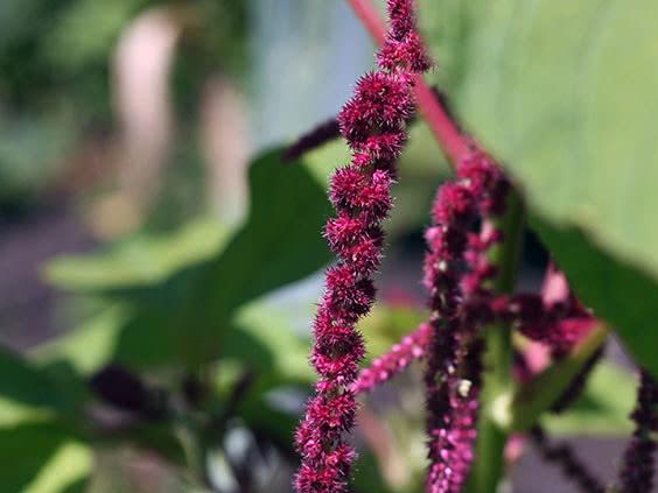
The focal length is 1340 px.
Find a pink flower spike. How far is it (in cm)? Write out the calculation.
Pixel: (394, 360)
Edges: (354, 392), (431, 330)
Size in the image = sqrt((431 - 354)^2 + (392 - 330)^2) = 99 px
Physical size: about 3.1 cm
Depth = focal length * physical size / size in the image = 1340 * 3.1 / 99 = 42.0 cm
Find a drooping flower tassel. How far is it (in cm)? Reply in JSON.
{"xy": [457, 330], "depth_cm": 41.5}
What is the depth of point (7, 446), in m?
0.587
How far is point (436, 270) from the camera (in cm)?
40.8
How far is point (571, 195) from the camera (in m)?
0.321
